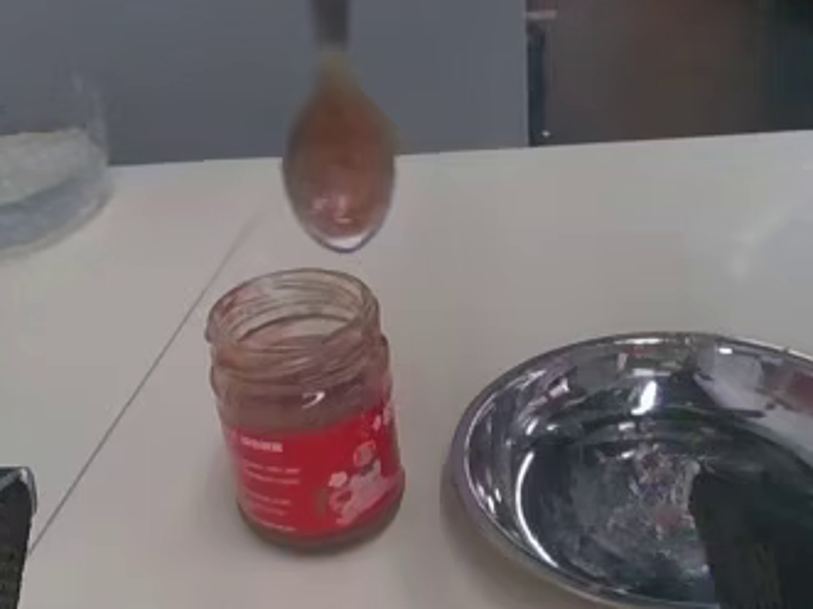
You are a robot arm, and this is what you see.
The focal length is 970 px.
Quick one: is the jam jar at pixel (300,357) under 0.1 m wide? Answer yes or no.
yes
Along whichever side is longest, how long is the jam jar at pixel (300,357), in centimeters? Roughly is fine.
around 9 cm
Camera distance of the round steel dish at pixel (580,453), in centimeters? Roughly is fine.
around 33 cm
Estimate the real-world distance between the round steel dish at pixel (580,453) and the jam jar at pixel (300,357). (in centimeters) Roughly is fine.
around 11 cm
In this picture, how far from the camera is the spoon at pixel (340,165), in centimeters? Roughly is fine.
around 23 cm
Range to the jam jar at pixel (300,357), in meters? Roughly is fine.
around 0.28 m
